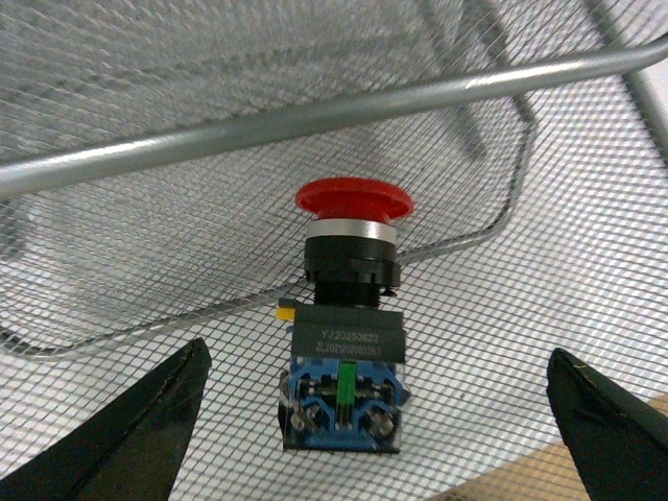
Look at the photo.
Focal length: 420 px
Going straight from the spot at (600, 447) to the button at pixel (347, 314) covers 0.062 meters.
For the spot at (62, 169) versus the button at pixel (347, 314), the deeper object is the button at pixel (347, 314).
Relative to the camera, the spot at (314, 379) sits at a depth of 0.108 meters.
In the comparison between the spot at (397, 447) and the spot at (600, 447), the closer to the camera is the spot at (600, 447).
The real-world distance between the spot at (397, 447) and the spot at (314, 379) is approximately 0.027 meters.
